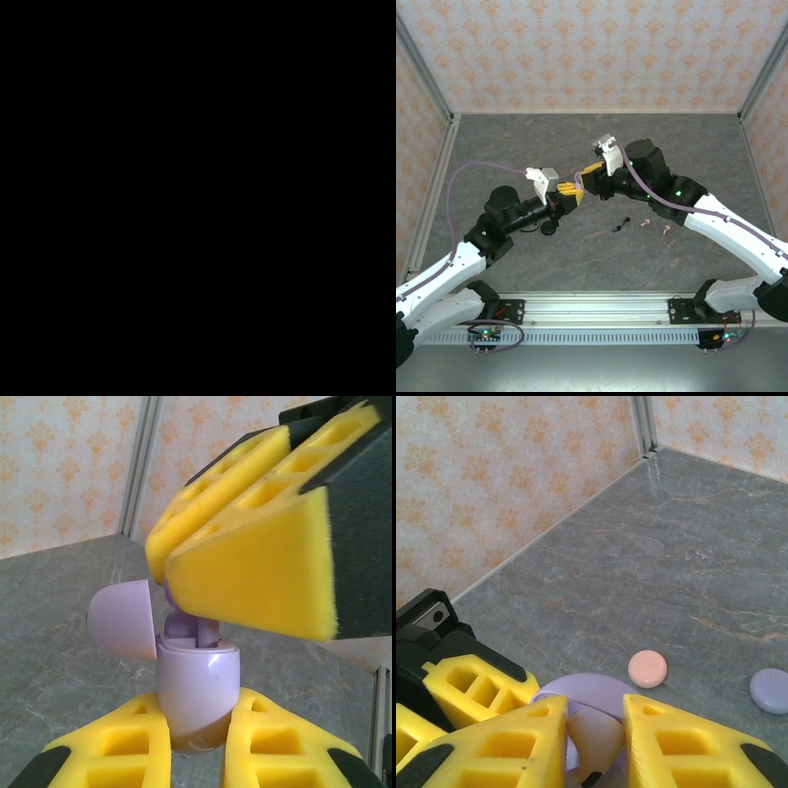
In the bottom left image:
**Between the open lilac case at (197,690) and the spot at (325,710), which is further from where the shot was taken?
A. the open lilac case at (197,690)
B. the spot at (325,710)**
B

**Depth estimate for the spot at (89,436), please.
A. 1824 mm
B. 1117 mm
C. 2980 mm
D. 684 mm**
D

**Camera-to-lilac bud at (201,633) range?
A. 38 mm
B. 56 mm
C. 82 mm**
C

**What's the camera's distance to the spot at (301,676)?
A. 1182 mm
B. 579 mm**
B

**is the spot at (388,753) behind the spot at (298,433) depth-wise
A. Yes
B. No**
A

